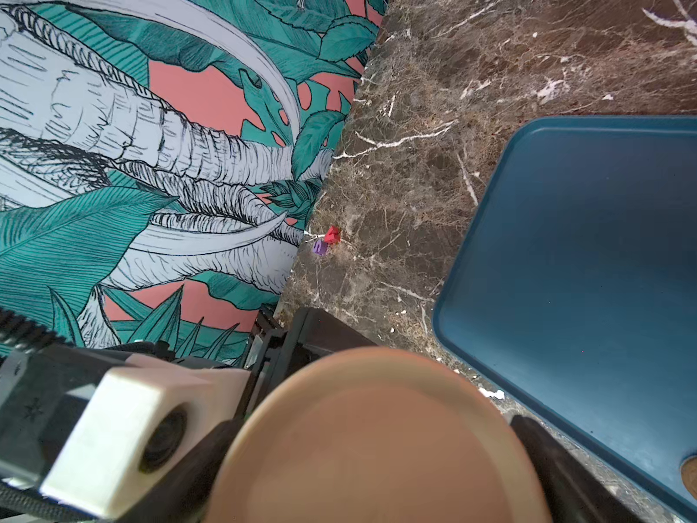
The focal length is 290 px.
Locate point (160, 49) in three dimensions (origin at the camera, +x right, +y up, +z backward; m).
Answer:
(-0.287, 0.303, -0.483)

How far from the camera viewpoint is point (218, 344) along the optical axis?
2.194 feet

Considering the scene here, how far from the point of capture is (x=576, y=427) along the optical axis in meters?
0.241

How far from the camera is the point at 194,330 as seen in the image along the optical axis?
0.631m

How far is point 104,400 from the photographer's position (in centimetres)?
8.4

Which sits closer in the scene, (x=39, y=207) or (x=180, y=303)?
(x=39, y=207)

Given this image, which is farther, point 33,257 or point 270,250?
point 270,250

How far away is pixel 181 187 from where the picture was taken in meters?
0.549

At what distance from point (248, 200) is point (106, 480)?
58.6 centimetres

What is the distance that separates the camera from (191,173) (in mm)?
551

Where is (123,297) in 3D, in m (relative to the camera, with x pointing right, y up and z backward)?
(-0.392, -0.059, -0.545)

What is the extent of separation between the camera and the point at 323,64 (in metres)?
0.630

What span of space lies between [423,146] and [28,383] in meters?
0.465

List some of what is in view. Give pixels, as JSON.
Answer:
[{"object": "lid", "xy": [379, 430]}]

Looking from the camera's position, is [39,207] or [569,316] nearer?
[569,316]

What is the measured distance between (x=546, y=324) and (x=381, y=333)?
21.6cm

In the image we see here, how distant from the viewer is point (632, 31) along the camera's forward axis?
0.932ft

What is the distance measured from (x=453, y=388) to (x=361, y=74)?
0.746 meters
